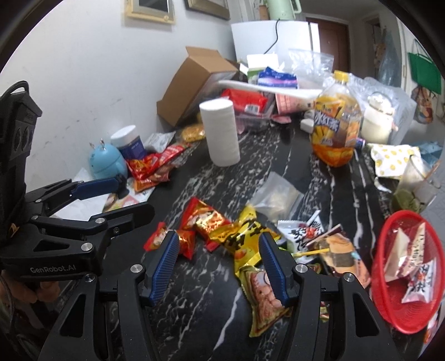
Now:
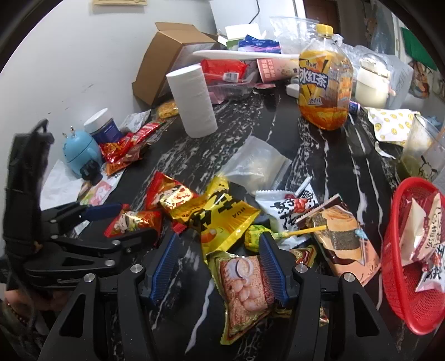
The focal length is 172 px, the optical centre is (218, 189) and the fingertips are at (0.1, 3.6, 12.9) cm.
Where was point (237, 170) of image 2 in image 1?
[263, 202]
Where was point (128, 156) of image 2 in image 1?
[157, 176]
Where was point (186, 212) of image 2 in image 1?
[221, 234]
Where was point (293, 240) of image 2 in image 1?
[303, 259]
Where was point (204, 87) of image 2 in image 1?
[234, 123]
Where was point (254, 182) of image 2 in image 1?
[275, 213]
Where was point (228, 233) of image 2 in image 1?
[255, 252]
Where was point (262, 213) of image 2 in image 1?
[281, 237]
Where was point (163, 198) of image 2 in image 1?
[199, 221]
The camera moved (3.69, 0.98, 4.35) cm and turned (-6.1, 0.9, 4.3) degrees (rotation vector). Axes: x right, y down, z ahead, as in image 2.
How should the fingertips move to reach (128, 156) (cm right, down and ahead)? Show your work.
In image 1: (157, 176)
Lens distortion: too large to triangulate
Depth by eye ≈ 29.4 cm
Right of the camera ≈ -17.4 cm
Down from the camera ≈ -6.5 cm
From the fingertips = (right, down, depth) − fingertips = (-17.4, -6.5, 29.4) − (0.1, 3.6, 12.9) = (-17.5, -10.1, 16.5) cm
Between the fingers? no
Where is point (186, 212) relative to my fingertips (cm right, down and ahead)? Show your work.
In image 1: (221, 234)
Lens distortion: small
Corrected for the turn = (221, 234) rotated by (6.1, -0.9, -4.3) degrees = (221, 215)
Shift in x = 221 − 186 = 35 px
Pixels from centre = 221 − 218 = 3 px
Depth = (focal length × move right − pixels from centre × move ahead) / shift = (172 × 3.69 − 3 × 4.35) / 35 = (634.68 − 13.05) / 35 = 621.63 / 35 = 17.8 cm
Right of the camera = (x − centre x) × depth / focal length = (186 − 218) × 17.8 / 172 = -3.3 cm
Down from the camera = (y − centre y) × depth / focal length = (212 − 189) × 17.8 / 172 = 2.4 cm
From the fingertips = (right, down, depth) − fingertips = (-3.3, 2.4, 17.8) − (0.1, 3.6, 12.9) = (-3.4, -1.2, 4.9) cm
Between the fingers? no
